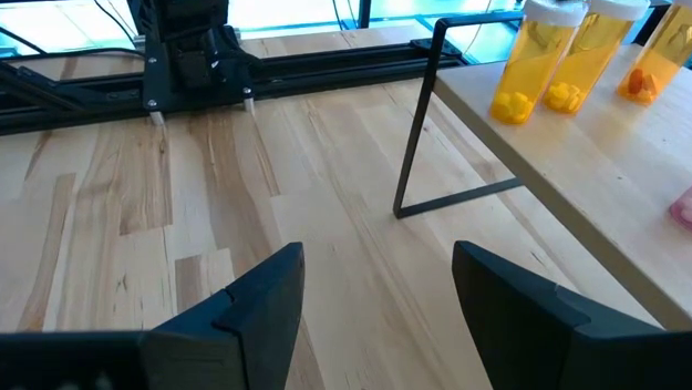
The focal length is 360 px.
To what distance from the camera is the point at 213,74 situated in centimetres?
43.4

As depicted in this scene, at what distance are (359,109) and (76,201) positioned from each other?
1.051 ft

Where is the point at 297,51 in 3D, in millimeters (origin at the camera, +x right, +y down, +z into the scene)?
(-77, -226, 565)

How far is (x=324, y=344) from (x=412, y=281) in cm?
8.7

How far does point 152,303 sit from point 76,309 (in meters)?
0.052

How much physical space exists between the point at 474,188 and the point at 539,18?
0.755 ft

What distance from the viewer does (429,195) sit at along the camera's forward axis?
36.5 cm

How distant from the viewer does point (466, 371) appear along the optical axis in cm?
24.8

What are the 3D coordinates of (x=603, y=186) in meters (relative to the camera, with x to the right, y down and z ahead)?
(0.123, -0.004, 0.168)

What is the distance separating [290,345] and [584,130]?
20.1cm

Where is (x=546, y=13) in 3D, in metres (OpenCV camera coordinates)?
(0.090, -0.082, 0.159)

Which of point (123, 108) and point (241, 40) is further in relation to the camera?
point (241, 40)

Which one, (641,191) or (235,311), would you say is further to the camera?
(641,191)

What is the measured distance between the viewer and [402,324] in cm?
27.0

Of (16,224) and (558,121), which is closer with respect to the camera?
(558,121)

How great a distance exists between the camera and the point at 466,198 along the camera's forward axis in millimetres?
364

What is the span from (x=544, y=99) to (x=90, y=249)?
35.8 centimetres

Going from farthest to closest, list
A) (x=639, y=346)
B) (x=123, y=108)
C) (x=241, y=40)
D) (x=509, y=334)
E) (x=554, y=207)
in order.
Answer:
(x=241, y=40)
(x=123, y=108)
(x=554, y=207)
(x=509, y=334)
(x=639, y=346)

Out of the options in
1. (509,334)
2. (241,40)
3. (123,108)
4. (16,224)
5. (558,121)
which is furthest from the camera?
(241,40)

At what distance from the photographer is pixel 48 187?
342mm

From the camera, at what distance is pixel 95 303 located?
26.6 centimetres

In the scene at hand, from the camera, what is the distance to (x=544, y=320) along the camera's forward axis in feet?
0.210

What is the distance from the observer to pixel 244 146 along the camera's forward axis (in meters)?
0.400
